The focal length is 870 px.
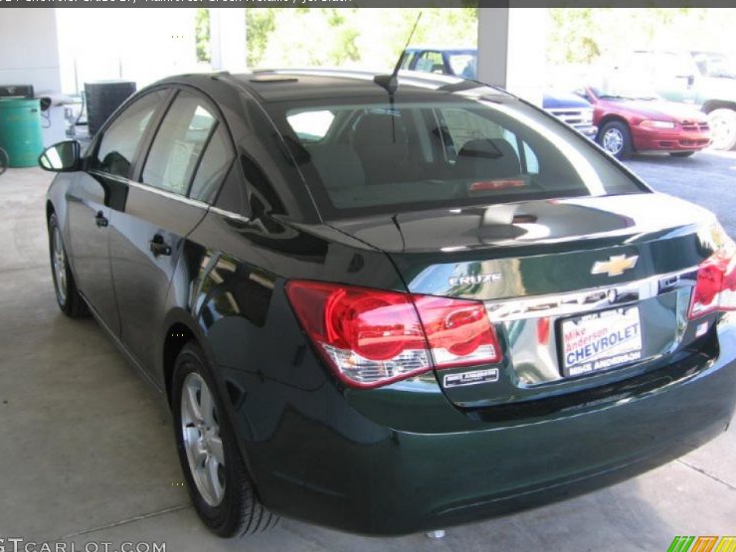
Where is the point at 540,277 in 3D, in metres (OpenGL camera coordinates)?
(0.46, -0.01, -2.31)

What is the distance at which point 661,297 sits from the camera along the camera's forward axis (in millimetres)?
2522

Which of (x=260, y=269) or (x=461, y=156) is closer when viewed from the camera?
(x=260, y=269)

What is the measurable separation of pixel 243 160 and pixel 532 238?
103cm

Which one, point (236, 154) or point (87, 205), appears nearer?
point (236, 154)

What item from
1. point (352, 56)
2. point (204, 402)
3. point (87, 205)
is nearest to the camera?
point (204, 402)

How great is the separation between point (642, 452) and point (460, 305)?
78 cm

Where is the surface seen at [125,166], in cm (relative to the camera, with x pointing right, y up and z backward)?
(-109, 49, -394)

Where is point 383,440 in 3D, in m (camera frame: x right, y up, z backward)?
(0.04, -0.42, -2.22)

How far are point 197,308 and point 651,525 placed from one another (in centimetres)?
174

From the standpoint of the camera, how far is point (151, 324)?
330 centimetres

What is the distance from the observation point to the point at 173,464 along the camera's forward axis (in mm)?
3474

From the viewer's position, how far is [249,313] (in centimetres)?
252

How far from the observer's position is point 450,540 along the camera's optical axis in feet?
9.65

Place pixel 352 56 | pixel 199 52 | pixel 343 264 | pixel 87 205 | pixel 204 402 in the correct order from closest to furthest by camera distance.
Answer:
pixel 343 264 < pixel 204 402 < pixel 87 205 < pixel 352 56 < pixel 199 52

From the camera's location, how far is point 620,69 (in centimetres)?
1404

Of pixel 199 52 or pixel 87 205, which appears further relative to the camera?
pixel 199 52

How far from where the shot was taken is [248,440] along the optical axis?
2532 mm

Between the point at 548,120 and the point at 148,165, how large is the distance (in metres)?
1.66

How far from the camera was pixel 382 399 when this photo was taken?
2.23 meters

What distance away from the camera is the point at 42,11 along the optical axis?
1324 centimetres

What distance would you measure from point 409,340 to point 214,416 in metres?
0.93

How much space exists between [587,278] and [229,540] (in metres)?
1.49
